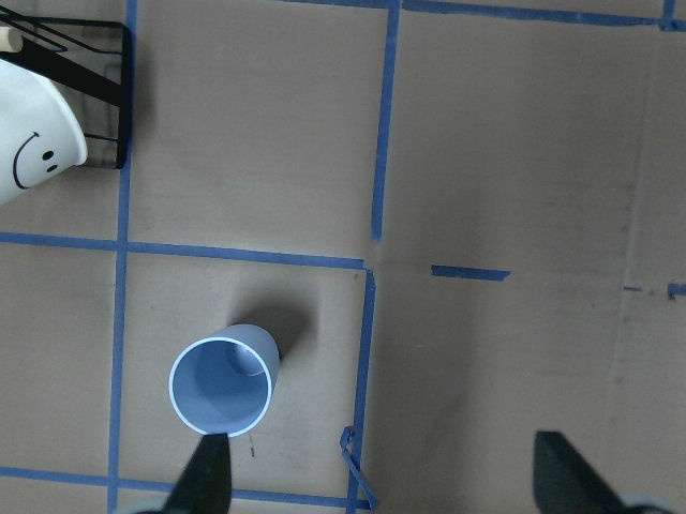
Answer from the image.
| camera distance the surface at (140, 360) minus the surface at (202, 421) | 3.7 in |
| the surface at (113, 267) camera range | 18.8 in |
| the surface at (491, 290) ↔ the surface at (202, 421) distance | 11.1 in |
